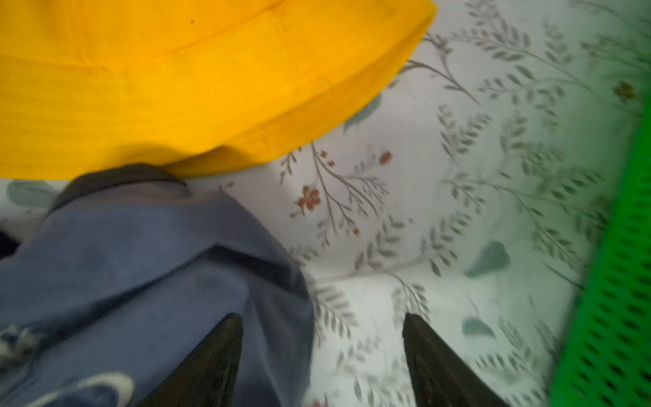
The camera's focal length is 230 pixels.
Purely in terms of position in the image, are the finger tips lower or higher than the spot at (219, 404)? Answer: The finger tips are higher in the image.
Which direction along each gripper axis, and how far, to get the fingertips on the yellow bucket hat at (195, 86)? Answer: 6.6cm left, 8.4cm up and 6.4cm forward, gripper frame.
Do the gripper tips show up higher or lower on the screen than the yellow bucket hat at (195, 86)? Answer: In the picture, the gripper tips appear lower than the yellow bucket hat at (195, 86).
